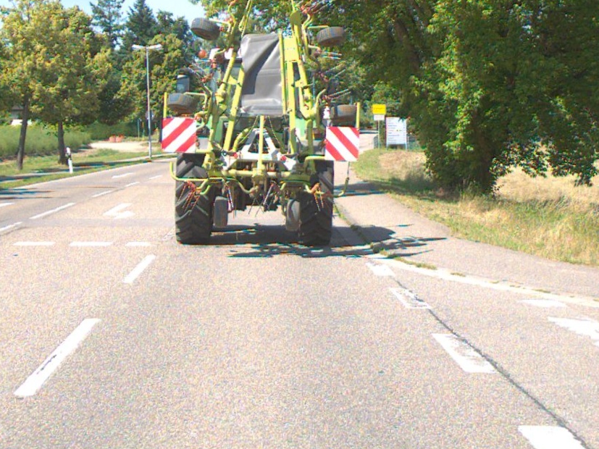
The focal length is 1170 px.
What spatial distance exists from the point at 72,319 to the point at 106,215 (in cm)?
1281

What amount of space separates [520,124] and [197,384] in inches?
777

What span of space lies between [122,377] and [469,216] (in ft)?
52.2

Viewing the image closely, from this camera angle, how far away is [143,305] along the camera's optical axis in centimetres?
1062

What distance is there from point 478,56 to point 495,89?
2395mm

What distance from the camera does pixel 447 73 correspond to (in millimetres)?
27246

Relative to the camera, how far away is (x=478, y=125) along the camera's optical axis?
2804 cm

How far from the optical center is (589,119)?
1277 inches

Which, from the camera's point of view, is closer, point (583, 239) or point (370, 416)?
point (370, 416)

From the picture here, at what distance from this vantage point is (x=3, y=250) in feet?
50.8

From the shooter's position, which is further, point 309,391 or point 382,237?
point 382,237

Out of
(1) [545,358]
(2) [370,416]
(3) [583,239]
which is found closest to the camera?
(2) [370,416]

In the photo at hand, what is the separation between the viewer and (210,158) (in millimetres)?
14993

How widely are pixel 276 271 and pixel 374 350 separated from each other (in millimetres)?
4975

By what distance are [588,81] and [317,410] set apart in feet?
73.4

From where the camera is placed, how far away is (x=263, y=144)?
1480cm

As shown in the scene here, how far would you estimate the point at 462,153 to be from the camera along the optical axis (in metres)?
28.3

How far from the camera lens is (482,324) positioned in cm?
983

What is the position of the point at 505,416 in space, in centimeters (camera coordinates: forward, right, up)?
(647, 112, -99)

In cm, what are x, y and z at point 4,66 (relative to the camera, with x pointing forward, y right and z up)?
(5754, -1465, 747)

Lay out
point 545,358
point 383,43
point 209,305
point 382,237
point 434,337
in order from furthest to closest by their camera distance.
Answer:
point 383,43
point 382,237
point 209,305
point 434,337
point 545,358

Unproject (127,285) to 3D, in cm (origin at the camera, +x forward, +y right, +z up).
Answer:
(1194, -175, -59)

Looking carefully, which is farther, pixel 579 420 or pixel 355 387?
pixel 355 387
